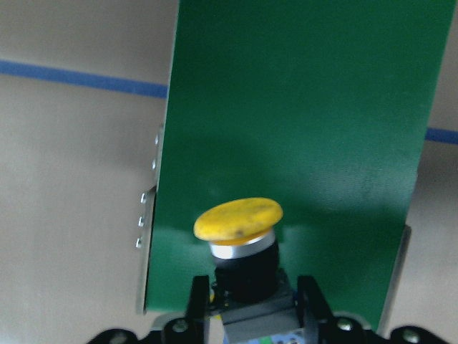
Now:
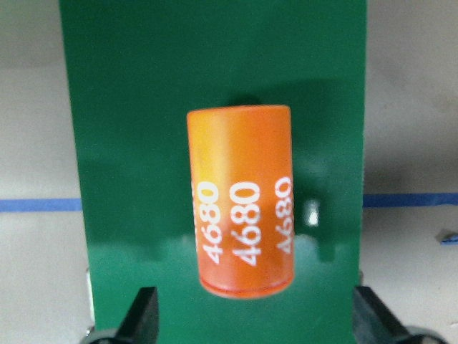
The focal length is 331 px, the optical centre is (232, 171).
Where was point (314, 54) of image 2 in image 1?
out of view
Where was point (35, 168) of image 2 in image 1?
[100, 43]
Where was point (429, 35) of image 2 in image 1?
out of view
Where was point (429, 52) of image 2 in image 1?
out of view
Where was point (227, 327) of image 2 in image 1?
hidden
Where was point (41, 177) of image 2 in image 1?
[105, 53]
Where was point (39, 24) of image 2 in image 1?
out of view
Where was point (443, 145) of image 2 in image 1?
out of view
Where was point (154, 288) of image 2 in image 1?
on the gripper
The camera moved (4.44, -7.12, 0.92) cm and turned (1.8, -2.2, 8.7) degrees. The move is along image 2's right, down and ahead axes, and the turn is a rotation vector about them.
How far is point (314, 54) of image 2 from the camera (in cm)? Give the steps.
Match in image 1: out of view, so can't triangulate
Estimated depth ≈ 16.2 cm
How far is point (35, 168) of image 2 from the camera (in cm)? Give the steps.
Match in image 1: (100, 43)
Lens distortion: small
Without the rotation = (100, 43) rotated by (-1.8, 2.2, -8.7) degrees = (99, 76)
Parallax in y = 76 − 168 = -92 px
Pixels from centre = 76 − 171 = -95 px
Depth = (focal length × move down − pixels from centre × move ahead) ÷ parallax = (331 × (-7.12) − (-95) × 0.92) ÷ (-92) = (-2356.72 − (-87.4)) ÷ (-92) = -2269.32 ÷ (-92) = 24.7 cm
